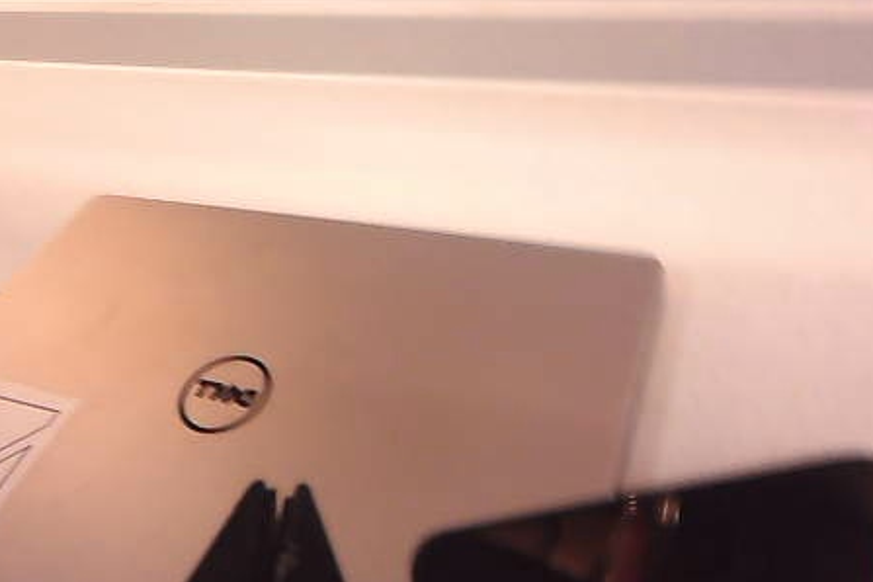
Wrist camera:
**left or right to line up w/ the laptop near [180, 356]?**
left

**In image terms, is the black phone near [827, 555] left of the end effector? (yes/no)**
no

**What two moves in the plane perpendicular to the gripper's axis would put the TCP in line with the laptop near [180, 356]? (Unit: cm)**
left 8.0 cm and down 19.7 cm

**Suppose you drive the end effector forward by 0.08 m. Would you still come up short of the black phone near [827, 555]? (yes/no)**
yes

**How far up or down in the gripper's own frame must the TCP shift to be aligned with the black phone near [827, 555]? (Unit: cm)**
down 16.8 cm

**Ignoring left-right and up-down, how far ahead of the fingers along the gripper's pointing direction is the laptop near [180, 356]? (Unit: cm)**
roughly 23.6 cm

